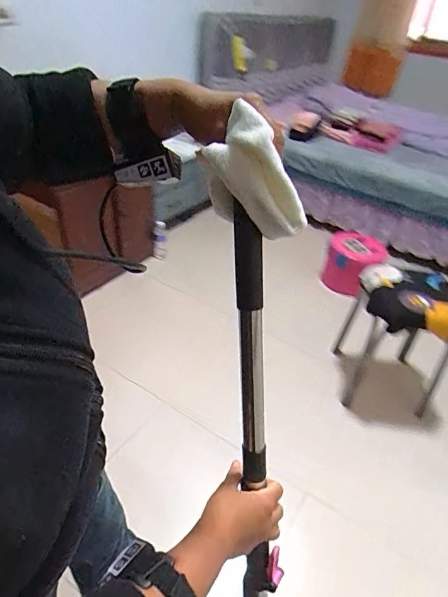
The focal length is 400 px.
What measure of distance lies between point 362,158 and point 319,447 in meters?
1.732

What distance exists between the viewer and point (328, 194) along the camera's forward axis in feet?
8.413

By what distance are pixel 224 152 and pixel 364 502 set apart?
151.6 cm

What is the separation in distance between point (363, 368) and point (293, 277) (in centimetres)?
55.6

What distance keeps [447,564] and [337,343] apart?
879 millimetres

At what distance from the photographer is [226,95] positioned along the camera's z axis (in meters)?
0.360

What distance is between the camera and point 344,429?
1636 millimetres

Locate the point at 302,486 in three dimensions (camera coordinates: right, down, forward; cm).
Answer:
(26.8, 63.9, 135.1)

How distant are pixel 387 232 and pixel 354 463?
1463mm

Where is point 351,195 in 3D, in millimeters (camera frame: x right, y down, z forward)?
(798, -644, 2490)

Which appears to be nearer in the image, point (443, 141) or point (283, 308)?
point (283, 308)

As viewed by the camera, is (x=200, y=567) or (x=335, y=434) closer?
(x=200, y=567)

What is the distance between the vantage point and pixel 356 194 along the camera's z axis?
2.474m

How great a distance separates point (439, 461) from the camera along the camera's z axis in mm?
1471

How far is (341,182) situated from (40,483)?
2.564 meters

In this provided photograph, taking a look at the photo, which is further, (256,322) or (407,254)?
(407,254)

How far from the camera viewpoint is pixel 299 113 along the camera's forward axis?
2667mm

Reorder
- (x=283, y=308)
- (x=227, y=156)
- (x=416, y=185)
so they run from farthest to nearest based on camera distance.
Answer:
(x=416, y=185) > (x=283, y=308) > (x=227, y=156)

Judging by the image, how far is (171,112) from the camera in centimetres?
39.3

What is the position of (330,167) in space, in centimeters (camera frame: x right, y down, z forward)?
(66.8, -81.7, 247.6)

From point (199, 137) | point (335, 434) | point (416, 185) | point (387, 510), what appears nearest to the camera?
point (199, 137)

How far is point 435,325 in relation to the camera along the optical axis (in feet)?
4.322

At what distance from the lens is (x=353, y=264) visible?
2137mm
